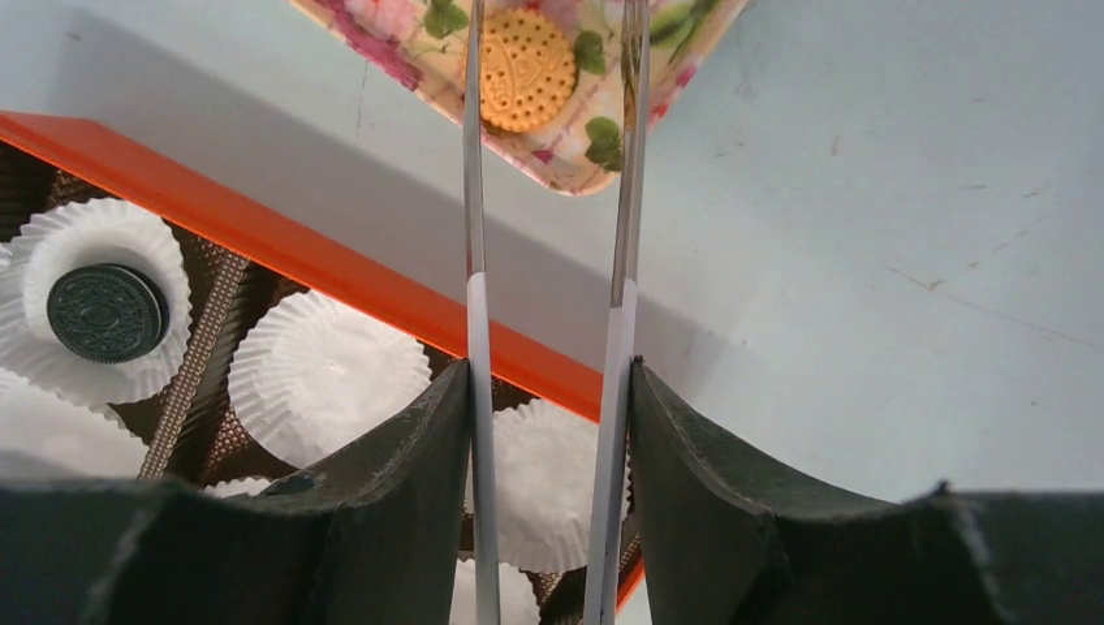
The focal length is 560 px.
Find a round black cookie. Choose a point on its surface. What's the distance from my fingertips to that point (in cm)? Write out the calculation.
Where the fingertips would meet: pixel (550, 376), depth: about 14.9 cm
Round black cookie: pixel (104, 302), depth: about 25.1 cm
Ahead = object depth - fingertip depth = 25.1 - 14.9 = 10.2 cm
Right of the fingertips: about -20.3 cm
Down from the fingertips: about -2.1 cm
Straight-line distance = sqrt(ahead^2 + right^2 + down^2) = sqrt(10.2^2 + (-20.3)^2 + (-2.1)^2) = 22.8 cm
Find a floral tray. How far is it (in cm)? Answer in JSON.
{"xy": [408, 33], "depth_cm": 23.8}
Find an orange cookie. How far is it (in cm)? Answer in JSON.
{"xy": [526, 81], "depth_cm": 23.4}
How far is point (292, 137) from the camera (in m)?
0.250
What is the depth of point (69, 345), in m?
0.254
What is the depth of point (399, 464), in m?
0.083
